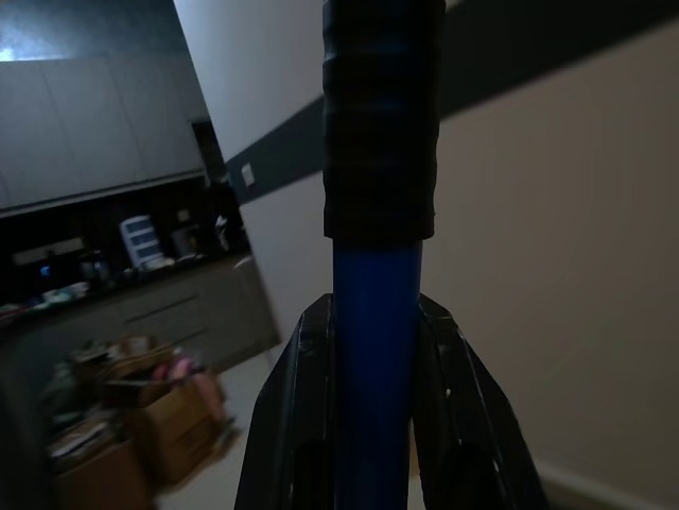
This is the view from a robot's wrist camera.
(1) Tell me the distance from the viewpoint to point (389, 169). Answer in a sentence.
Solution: In this image, the depth of point (389, 169) is roughly 7.3 centimetres.
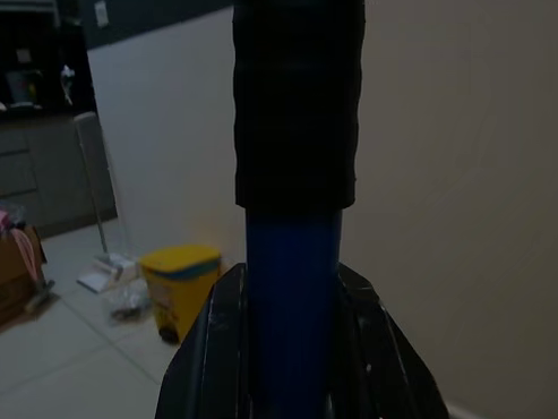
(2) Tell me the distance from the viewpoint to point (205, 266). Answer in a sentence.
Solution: In this image, the depth of point (205, 266) is roughly 121.5 centimetres.
